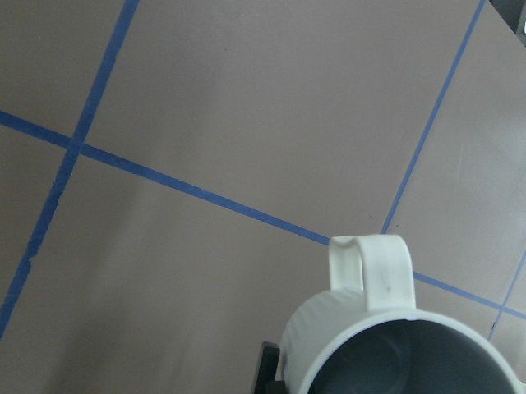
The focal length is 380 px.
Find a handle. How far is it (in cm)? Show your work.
Position in the image: (373, 264)
Edges: (369, 236), (373, 310)
Apparent size = sqrt((373 - 369)**2 + (310 - 236)**2) = 74 px
Real size ~ 3.1 cm
Depth = focal length * real size / apparent size = 380 * 3.1 / 74 = 15.9 cm
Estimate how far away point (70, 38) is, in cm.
30.4
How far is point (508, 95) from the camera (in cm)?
61.1
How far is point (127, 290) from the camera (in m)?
0.37
